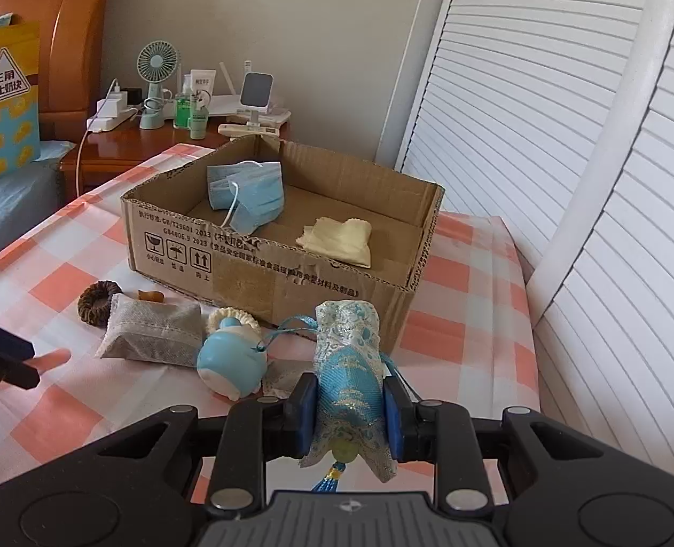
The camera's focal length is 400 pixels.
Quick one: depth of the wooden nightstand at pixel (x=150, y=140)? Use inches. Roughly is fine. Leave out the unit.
29
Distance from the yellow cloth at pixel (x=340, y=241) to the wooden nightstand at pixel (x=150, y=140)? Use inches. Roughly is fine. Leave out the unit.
23
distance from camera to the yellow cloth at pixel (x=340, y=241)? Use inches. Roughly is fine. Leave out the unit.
16
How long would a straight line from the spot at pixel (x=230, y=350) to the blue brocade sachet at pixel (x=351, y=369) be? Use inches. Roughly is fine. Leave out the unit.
5
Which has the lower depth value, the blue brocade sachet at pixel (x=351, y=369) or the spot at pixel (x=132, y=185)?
blue brocade sachet at pixel (x=351, y=369)
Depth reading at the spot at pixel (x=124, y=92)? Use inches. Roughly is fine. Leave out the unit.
30
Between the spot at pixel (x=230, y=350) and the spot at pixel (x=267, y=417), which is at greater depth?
spot at pixel (x=230, y=350)
